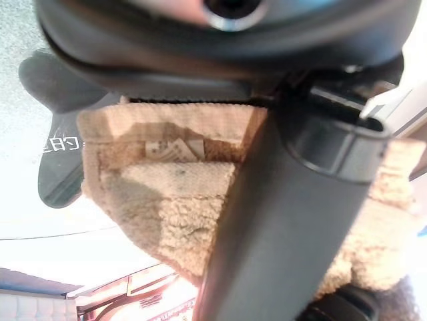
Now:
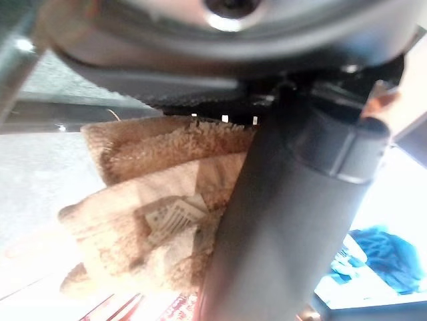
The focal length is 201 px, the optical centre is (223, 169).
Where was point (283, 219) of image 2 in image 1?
moved
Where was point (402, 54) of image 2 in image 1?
on the gripper
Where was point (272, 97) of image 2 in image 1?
on the gripper
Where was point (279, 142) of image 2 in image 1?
on the gripper
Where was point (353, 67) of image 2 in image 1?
on the gripper
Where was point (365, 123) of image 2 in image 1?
on the gripper
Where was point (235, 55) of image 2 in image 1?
moved
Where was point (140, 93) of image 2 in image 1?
on the gripper
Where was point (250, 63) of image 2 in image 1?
on the gripper
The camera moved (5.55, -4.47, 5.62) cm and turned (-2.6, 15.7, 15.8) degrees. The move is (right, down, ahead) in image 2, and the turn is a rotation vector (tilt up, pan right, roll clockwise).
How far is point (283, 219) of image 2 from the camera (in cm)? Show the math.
In image 1: it moved, so can't triangulate
Depth by eye ≈ 6.4 cm
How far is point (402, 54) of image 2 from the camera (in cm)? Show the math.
In image 1: it moves with the camera, so can't triangulate
Depth by eye ≈ 5.5 cm
